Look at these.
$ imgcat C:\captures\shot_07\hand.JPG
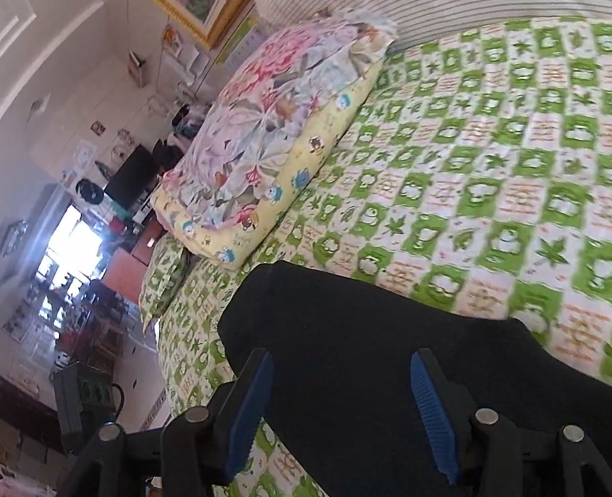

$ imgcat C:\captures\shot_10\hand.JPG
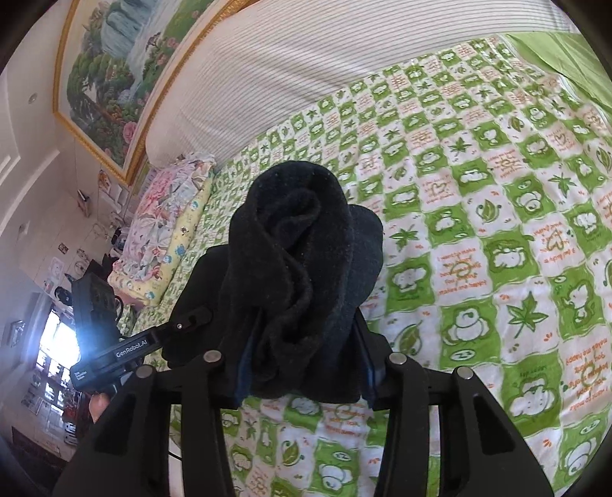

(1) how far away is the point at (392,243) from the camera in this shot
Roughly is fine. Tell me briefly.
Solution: Roughly 20 centimeters.
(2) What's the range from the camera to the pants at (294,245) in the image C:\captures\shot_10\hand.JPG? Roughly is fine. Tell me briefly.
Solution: Somewhere near 11 centimeters.
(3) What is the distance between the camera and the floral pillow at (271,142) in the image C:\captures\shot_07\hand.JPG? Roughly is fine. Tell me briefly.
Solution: Roughly 44 centimeters.
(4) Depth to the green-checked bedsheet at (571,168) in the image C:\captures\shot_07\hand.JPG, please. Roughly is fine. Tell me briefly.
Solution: Depth: 19 centimeters.
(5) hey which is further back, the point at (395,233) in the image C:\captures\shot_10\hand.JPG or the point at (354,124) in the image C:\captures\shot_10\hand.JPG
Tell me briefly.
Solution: the point at (354,124) in the image C:\captures\shot_10\hand.JPG
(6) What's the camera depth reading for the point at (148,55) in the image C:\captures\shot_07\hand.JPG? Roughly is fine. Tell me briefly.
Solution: 182 centimeters from the camera.
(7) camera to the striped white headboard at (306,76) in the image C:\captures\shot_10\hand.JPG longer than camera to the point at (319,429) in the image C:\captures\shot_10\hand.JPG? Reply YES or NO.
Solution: YES.
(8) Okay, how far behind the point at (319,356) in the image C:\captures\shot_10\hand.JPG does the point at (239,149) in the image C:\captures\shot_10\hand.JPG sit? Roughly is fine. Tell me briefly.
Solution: Around 55 centimeters, I think.
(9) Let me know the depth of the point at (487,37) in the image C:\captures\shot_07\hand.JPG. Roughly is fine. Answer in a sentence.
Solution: It's roughly 30 centimeters from the lens.
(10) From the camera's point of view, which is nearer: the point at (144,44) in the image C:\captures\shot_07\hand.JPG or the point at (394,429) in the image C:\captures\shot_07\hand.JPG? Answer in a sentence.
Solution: The point at (394,429) in the image C:\captures\shot_07\hand.JPG is nearer the lens.
